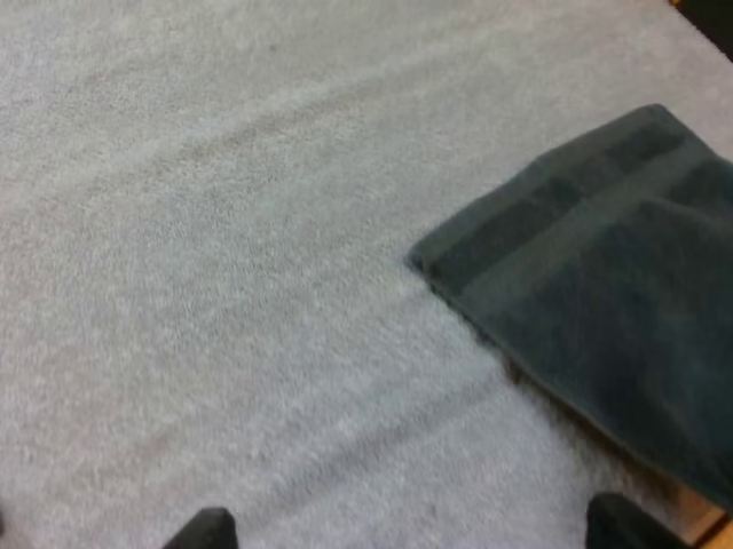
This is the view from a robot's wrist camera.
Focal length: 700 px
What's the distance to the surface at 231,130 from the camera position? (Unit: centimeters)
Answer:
44.2 cm.
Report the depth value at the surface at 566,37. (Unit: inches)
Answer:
23.0 in.
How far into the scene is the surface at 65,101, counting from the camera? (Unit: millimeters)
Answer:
425 mm.
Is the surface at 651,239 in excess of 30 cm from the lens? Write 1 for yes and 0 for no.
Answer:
1
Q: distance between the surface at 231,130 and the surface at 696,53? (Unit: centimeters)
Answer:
42.4 cm.
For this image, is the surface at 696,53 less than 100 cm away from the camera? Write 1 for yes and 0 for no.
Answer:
1
